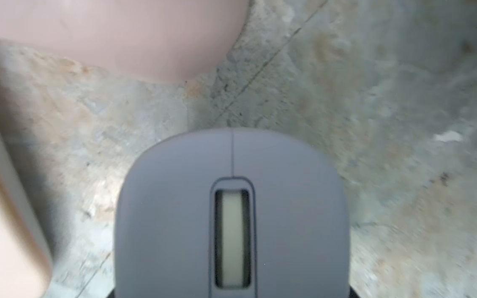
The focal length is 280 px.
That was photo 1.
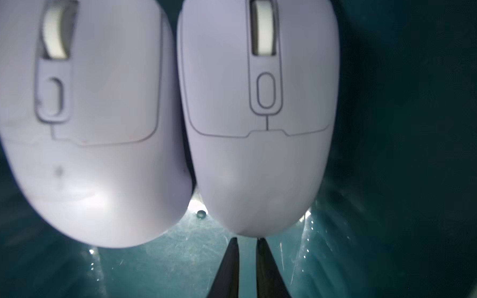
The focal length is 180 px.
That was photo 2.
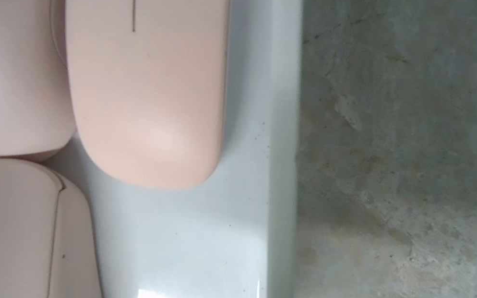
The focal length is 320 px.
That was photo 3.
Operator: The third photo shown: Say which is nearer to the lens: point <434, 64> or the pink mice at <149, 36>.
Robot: The pink mice at <149, 36>
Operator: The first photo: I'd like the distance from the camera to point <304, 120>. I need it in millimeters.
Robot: Around 114 mm
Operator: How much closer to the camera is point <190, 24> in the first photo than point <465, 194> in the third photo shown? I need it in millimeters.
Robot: 40 mm
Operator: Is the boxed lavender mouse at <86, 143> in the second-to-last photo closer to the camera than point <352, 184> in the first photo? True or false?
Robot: True
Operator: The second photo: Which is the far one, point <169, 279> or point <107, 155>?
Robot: Point <169, 279>
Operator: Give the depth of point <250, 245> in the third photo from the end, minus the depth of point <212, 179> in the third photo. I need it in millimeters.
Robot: -63 mm
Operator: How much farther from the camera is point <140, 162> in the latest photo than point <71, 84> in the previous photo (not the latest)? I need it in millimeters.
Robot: 52 mm
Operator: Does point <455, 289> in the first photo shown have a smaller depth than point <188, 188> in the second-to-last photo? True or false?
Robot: False
